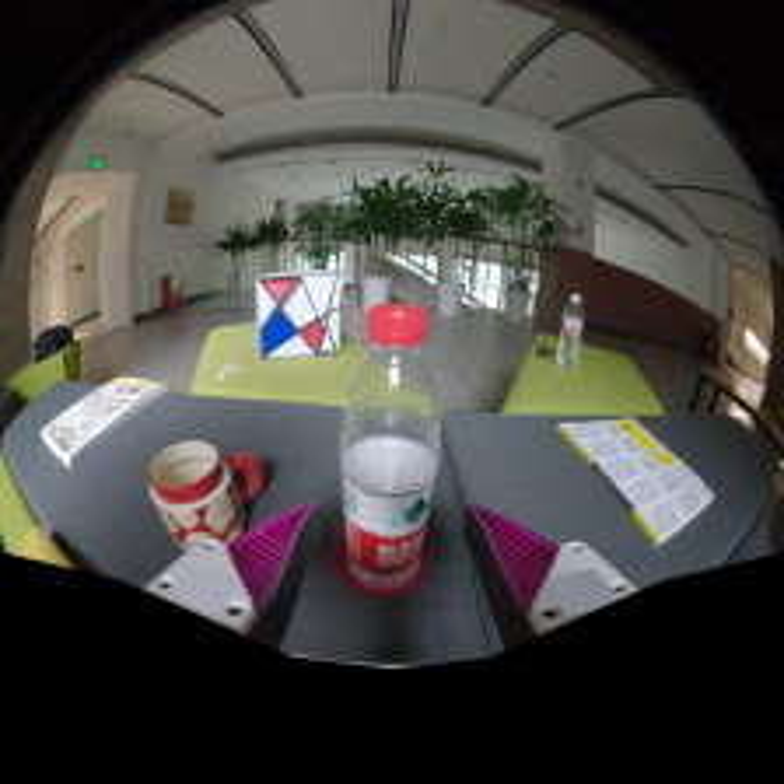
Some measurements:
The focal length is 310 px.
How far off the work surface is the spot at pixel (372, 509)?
Approximately 11 centimeters.
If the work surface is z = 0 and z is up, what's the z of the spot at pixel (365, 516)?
Approximately 11 centimeters.
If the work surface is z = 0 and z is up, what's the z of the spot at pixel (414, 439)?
Approximately 16 centimeters.
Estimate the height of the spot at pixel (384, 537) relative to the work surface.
Approximately 9 centimeters.
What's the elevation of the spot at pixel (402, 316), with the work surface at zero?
Approximately 23 centimeters.
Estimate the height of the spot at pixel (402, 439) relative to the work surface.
Approximately 17 centimeters.
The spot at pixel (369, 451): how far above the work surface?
Approximately 16 centimeters.
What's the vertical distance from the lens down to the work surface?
Approximately 26 centimeters.
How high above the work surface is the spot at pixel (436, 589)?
Approximately 0 centimeters.
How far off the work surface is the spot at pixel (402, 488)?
Approximately 13 centimeters.
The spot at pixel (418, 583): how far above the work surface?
Approximately 0 centimeters.
